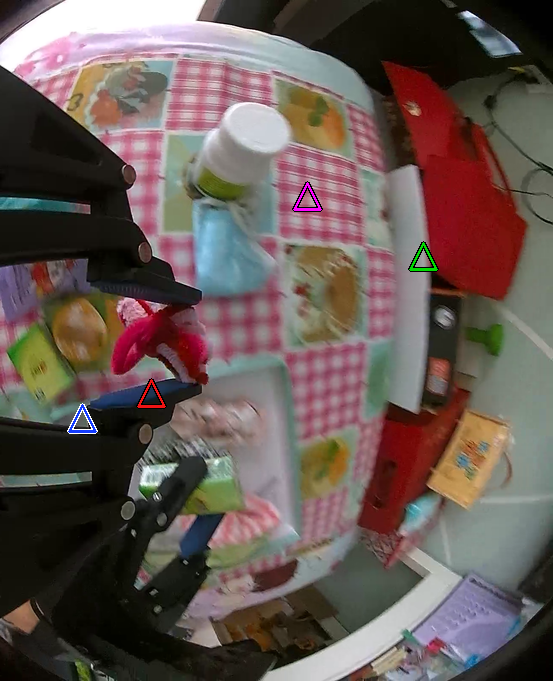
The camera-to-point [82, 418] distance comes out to 202 millimetres.
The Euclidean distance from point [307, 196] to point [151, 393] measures 270 millimetres.
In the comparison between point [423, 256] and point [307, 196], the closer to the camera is point [307, 196].
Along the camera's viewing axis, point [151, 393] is 91 millimetres out.
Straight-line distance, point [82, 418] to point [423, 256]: 476 millimetres.
